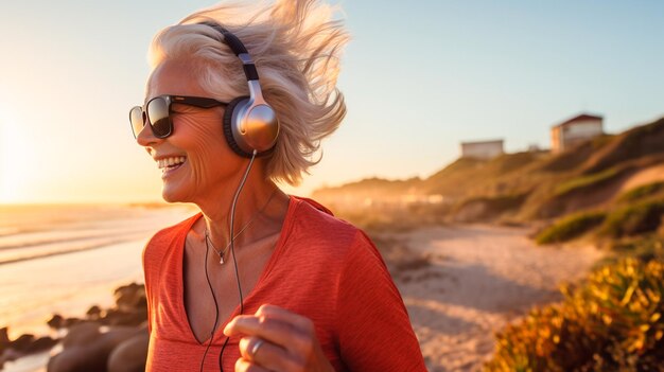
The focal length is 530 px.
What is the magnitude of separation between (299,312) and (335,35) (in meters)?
0.98

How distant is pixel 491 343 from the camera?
748cm

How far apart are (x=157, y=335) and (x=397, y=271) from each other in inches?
484

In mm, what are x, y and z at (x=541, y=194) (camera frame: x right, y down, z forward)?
(11631, 471, 29344)

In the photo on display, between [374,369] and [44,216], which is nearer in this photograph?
[374,369]

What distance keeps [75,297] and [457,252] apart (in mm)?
10767

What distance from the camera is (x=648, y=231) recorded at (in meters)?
14.4

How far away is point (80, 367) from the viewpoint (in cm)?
688

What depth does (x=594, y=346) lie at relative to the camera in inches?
168

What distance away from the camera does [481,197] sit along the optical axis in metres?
32.1

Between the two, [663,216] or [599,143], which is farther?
[599,143]

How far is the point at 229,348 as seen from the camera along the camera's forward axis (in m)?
1.45

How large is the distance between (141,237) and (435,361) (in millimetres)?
18972

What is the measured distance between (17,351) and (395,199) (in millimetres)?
38517

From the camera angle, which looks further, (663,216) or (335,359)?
(663,216)

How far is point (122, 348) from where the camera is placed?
6.62m

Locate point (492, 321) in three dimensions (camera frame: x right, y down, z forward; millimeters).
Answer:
(2639, 2230, 8680)

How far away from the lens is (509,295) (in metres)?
10.5

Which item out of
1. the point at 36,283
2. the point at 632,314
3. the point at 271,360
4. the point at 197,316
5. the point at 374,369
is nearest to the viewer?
the point at 271,360

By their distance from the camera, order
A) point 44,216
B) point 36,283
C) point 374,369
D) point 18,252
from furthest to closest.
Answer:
point 44,216, point 18,252, point 36,283, point 374,369

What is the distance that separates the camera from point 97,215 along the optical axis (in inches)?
1617

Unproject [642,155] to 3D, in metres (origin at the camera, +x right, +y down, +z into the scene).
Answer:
(21.26, -2.11, 36.22)

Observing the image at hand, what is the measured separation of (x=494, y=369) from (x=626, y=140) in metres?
37.9
